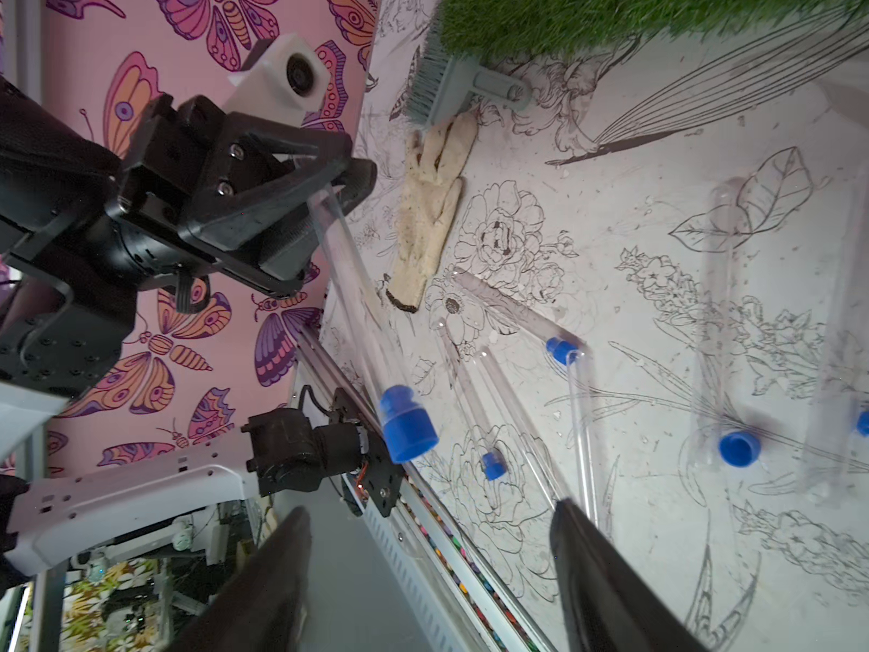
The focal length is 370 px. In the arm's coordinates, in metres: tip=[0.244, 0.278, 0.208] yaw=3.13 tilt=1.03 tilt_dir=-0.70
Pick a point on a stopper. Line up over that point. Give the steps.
Stopper: at (409, 422)
Spot straight below the gripper: (700, 438)
Gap right in the image: about -0.018 m
Gap up in the image: about 0.023 m
Image right, in the arm's axes = (cos(yaw), sin(yaw)) = (cos(3.13), sin(3.13)) = (-1.000, 0.012)
Image up, in the arm's axes = (-sin(yaw), cos(yaw)) = (-0.012, -1.000)
Move = gap right * image right + gap up * image up = -0.018 * (-1.000, 0.012) + 0.023 * (-0.012, -1.000) = (0.018, -0.023) m
Target = tip + move = (0.244, 0.278) + (0.018, -0.023) = (0.262, 0.255) m
Length of the move = sqrt(0.018^2 + (-0.023)^2) = 0.029 m
Lined up to begin with (within 0.02 m)? 0.029 >= 0.02, so no
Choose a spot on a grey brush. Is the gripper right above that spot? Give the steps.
Grey brush: at (449, 85)
Spot straight below the gripper: (700, 438)
Gap right in the image: about -0.203 m
Gap up in the image: about 0.321 m
Image right, in the arm's axes = (cos(yaw), sin(yaw)) = (cos(3.13), sin(3.13)) = (-1.000, 0.012)
Image up, in the arm's axes = (-sin(yaw), cos(yaw)) = (-0.012, -1.000)
Move = gap right * image right + gap up * image up = -0.203 * (-1.000, 0.012) + 0.321 * (-0.012, -1.000) = (0.199, -0.323) m
Target = tip + move = (0.244, 0.278) + (0.199, -0.323) = (0.443, -0.045) m
Length of the move = sqrt(0.199^2 + (-0.323)^2) = 0.379 m
Lined up (within 0.02 m)? 0.379 >= 0.02, so no
